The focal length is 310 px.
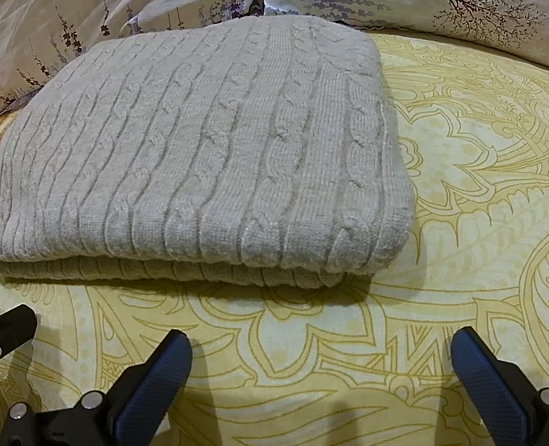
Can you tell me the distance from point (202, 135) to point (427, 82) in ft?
0.57

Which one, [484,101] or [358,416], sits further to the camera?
[484,101]

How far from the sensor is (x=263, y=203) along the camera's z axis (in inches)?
3.72

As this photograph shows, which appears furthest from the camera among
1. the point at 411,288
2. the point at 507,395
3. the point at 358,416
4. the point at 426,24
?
the point at 426,24

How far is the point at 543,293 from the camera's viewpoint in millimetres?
96

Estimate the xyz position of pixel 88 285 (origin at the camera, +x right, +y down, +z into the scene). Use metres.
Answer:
(-0.088, 0.026, 0.124)

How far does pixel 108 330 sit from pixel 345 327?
9.5 centimetres

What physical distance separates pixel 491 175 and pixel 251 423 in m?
0.16

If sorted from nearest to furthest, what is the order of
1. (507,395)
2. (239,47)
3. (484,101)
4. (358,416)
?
(507,395) → (358,416) → (239,47) → (484,101)

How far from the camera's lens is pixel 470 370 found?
7.4 centimetres

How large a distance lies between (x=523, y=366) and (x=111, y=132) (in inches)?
7.78

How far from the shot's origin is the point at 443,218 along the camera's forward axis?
12.5cm

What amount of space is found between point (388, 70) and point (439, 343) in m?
0.20

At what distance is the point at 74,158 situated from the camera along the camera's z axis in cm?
11.9

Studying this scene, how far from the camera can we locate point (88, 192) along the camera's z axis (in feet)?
0.35

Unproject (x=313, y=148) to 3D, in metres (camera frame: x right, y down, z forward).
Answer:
(0.013, -0.026, 0.105)

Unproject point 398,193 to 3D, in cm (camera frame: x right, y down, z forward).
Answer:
(3.8, -1.0, 9.1)

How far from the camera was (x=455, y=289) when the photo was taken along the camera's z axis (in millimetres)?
105

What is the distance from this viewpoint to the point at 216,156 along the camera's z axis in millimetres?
107

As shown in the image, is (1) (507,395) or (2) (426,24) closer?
(1) (507,395)

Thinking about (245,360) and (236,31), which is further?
(236,31)

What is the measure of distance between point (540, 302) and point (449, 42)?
268 mm

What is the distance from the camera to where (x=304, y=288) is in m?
0.11
